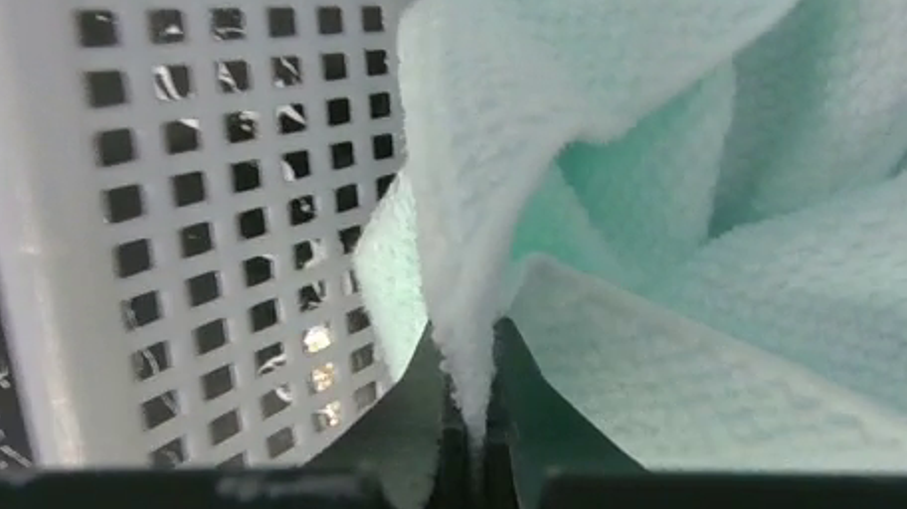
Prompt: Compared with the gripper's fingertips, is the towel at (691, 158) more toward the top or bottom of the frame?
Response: top

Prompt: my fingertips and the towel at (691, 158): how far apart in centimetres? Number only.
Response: 5.5

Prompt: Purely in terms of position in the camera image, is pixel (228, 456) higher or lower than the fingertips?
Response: lower

